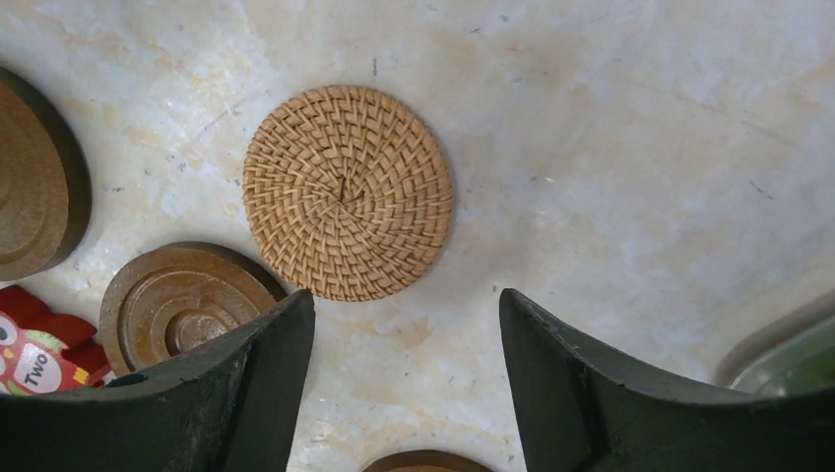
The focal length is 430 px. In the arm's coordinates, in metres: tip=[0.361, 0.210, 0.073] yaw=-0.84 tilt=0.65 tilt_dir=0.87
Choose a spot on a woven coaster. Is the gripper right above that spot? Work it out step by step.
Woven coaster: at (349, 191)
Going straight down, the gripper lands at: (419, 260)
Gap right in the picture ≈ -0.032 m
Gap up in the picture ≈ 0.032 m
Picture right, in the arm's axes = (cos(yaw), sin(yaw)) = (cos(-0.84), sin(-0.84)) = (0.667, -0.745)
Picture up, in the arm's axes = (-sin(yaw), cos(yaw)) = (0.745, 0.667)
Move = gap right * picture right + gap up * picture up = -0.032 * (0.667, -0.745) + 0.032 * (0.745, 0.667) = (0.002, 0.045) m
Goal = tip + move = (0.361, 0.210) + (0.002, 0.045) = (0.363, 0.255) m
Distance to move = sqrt(0.002^2 + 0.045^2) = 0.045 m
Lined up (within 0.02 m)? 0.045 >= 0.02, so no
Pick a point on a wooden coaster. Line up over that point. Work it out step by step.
Wooden coaster: at (189, 290)
Going straight down, the gripper lands at: (419, 260)
Gap right in the picture ≈ -0.116 m
Gap up in the picture ≈ -0.020 m
Picture right, in the arm's axes = (cos(yaw), sin(yaw)) = (cos(-0.84), sin(-0.84)) = (0.667, -0.745)
Picture up, in the arm's axes = (-sin(yaw), cos(yaw)) = (0.745, 0.667)
Move = gap right * picture right + gap up * picture up = -0.116 * (0.667, -0.745) + (-0.020) * (0.745, 0.667) = (-0.092, 0.073) m
Goal = tip + move = (0.361, 0.210) + (-0.092, 0.073) = (0.269, 0.283) m
Distance to move = sqrt((-0.092)^2 + 0.073^2) = 0.117 m
Lined up before moving (within 0.02 m)? 0.117 >= 0.02, so no
